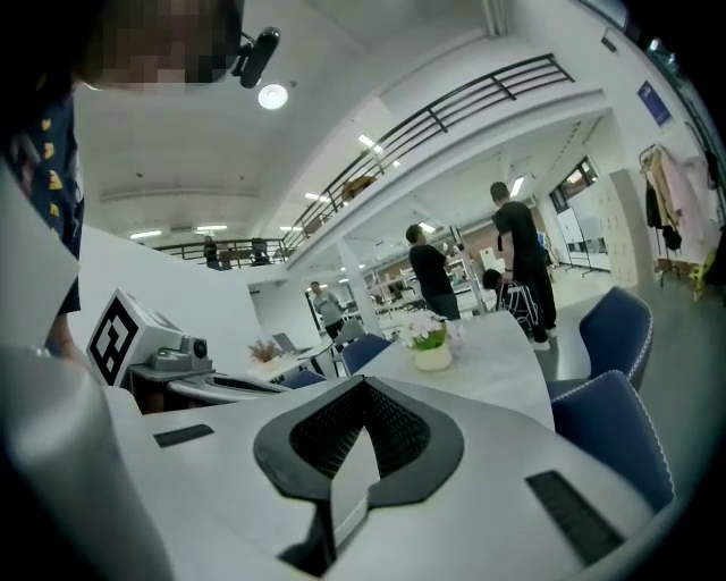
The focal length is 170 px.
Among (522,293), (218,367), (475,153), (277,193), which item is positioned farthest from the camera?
(277,193)

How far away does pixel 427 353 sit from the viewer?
21.26 inches

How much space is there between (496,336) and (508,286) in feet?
3.351

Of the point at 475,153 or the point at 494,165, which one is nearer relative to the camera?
the point at 475,153

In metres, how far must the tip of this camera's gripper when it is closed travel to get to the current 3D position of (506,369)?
0.496

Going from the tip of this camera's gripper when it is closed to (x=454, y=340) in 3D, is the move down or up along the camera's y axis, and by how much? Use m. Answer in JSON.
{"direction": "down", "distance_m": 0.104}

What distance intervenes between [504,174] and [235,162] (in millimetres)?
6706

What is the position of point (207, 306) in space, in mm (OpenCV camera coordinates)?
(-2465, 174, 2132)

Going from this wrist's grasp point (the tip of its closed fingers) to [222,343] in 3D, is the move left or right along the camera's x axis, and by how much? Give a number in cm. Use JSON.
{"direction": "left", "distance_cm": 222.2}

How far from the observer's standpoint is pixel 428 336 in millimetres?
489

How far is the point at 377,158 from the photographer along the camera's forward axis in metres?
2.659

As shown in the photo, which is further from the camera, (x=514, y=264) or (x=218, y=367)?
(x=218, y=367)

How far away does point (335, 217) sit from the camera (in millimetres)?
3237

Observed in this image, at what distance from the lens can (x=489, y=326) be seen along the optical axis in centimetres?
67.1

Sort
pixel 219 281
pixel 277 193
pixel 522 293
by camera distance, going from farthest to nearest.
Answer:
pixel 277 193 → pixel 219 281 → pixel 522 293

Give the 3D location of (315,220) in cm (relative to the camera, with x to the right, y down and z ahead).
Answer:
(-127.4, -198.1, 421.8)

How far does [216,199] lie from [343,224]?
4819 mm

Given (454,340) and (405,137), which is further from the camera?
(405,137)

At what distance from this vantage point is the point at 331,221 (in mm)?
3327

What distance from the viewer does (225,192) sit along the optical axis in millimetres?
4106

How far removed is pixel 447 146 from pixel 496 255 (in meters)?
5.492

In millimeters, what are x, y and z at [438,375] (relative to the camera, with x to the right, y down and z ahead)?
(238, 254, 497)

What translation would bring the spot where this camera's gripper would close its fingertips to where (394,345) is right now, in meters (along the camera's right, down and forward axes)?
(0.175, 0.226, 0.828)

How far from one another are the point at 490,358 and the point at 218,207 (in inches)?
296.48

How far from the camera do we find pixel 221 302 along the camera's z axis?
2342 millimetres

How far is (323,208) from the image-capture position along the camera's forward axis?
164.25 inches

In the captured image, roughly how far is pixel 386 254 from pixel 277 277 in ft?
11.132
